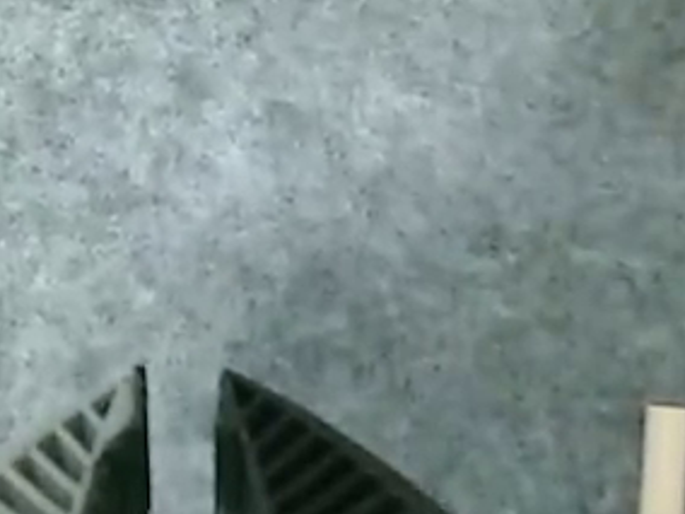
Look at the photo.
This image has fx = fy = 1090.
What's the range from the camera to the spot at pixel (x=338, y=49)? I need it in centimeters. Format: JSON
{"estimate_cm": 15.7}
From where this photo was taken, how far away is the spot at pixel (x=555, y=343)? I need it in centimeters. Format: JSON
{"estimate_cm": 15.4}
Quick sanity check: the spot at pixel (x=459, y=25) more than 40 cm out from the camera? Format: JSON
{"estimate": false}
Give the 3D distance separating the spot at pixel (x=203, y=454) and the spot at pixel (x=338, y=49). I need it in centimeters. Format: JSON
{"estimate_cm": 6.1}
